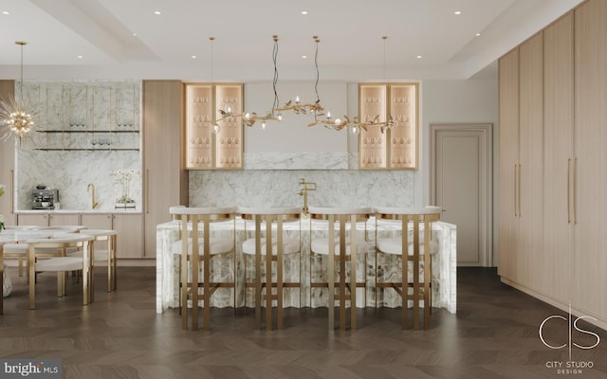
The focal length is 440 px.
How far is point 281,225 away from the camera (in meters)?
3.77

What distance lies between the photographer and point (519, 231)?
5.23 meters

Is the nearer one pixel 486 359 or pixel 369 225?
pixel 486 359

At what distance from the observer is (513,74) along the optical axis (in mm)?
5453

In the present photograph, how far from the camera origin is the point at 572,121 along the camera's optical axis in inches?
164

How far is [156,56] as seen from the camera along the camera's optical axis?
21.8 feet

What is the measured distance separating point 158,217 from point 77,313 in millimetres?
2661

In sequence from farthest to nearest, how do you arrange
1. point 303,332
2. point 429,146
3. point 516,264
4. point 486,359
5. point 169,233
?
point 429,146
point 516,264
point 169,233
point 303,332
point 486,359

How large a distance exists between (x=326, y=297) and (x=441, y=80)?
4217 mm

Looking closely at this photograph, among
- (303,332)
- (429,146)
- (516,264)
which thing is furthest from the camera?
(429,146)

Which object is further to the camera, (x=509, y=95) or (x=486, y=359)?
(x=509, y=95)

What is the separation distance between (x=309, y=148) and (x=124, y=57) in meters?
3.21

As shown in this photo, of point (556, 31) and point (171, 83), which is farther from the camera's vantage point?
point (171, 83)

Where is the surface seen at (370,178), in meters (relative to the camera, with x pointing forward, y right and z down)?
(7.29, 1.11, -0.18)

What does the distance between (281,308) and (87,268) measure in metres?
2.28

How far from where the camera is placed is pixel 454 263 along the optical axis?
4258 millimetres

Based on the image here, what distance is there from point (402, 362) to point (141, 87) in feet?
18.8

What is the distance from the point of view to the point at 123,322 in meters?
3.94

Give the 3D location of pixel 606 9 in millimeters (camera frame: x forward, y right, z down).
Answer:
(3688, 2552, -1521)

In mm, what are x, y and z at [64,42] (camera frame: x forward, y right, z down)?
(5461, -2975, -1839)

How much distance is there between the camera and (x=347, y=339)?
348 cm

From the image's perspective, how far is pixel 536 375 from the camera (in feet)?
9.17

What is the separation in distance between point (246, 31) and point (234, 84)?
1.90 m
